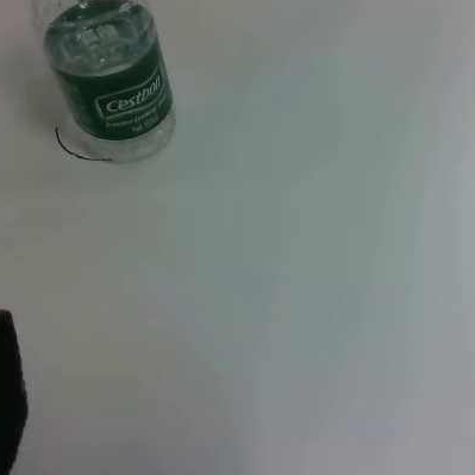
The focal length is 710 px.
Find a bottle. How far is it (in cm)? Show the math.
Location: (93, 23)
Edge pixels: (41, 41), (148, 12)
Span in pixels = sqrt((148 - 41)^2 + (41 - 12)^2) = 111 px
True span ≈ 5.5 cm
Distance = focal length * true span / span in pixels = 710 * 5.5 / 111 = 35.2 cm
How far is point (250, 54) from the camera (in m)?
0.50
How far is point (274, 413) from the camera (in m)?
0.35
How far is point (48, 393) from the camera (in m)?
0.35
